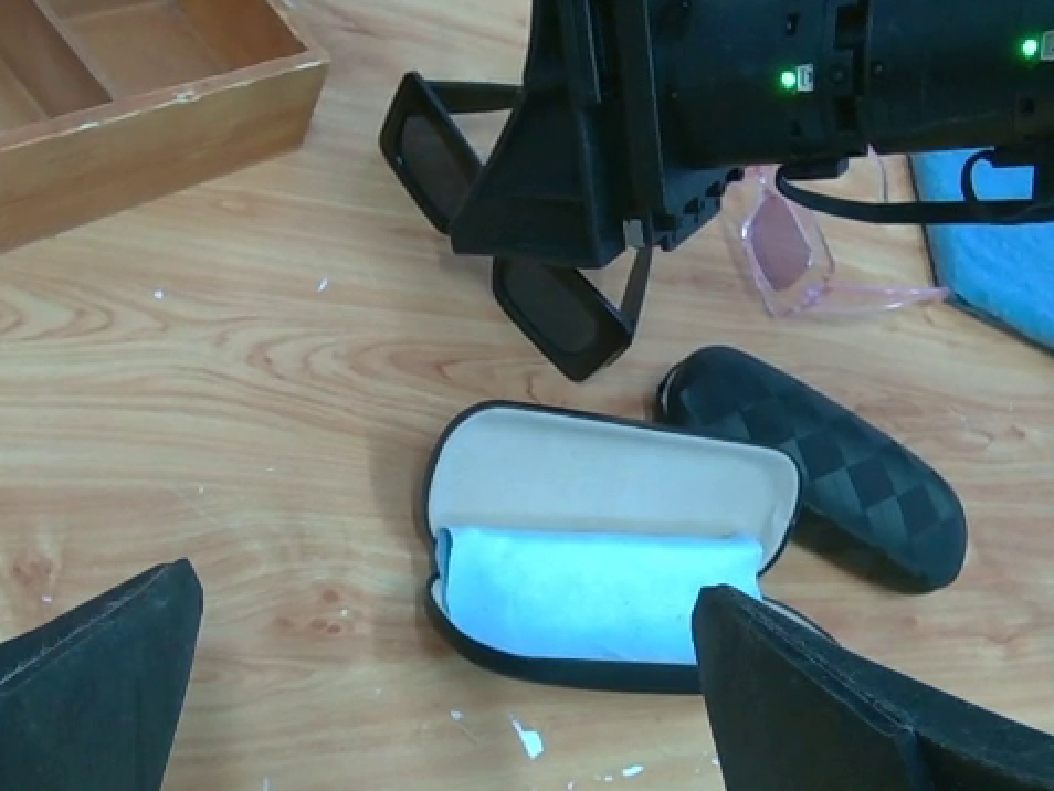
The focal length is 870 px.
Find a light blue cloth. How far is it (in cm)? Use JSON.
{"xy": [613, 597], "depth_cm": 32.0}
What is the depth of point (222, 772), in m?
0.257
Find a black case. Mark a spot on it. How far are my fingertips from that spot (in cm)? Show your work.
Where the fingertips would meet: pixel (442, 597), depth ≈ 14.9 cm
Black case: pixel (882, 513), depth ≈ 36.8 cm
Ahead = object depth - fingertip depth = 36.8 - 14.9 = 21.9 cm
Right of the fingertips ≈ 18.8 cm
Down from the fingertips ≈ -0.8 cm
Distance = sqrt(ahead^2 + right^2 + down^2) = sqrt(21.9^2 + 18.8^2 + (-0.8)^2) = 28.9 cm
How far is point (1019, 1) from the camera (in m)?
0.205
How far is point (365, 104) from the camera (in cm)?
39.8
